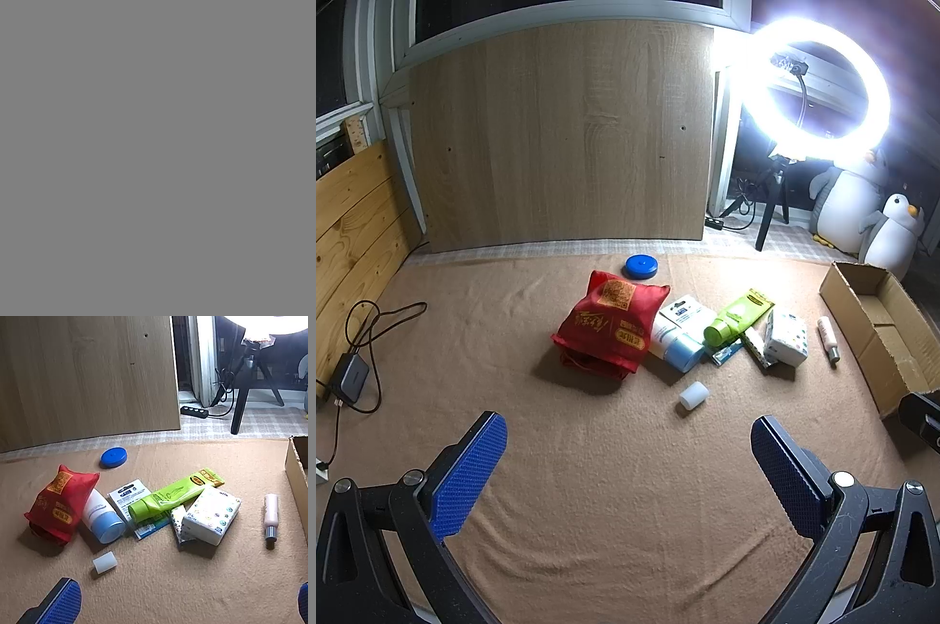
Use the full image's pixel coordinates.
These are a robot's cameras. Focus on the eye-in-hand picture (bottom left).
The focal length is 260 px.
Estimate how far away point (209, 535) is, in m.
0.318
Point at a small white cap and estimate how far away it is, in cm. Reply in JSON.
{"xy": [104, 563], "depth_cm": 31.4}
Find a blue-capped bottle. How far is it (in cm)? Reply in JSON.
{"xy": [102, 517], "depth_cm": 34.4}
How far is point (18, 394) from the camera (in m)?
0.485
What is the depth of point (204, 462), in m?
0.450
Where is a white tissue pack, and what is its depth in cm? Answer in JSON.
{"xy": [211, 515], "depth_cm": 32.5}
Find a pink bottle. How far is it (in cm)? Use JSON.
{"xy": [271, 515], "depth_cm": 33.4}
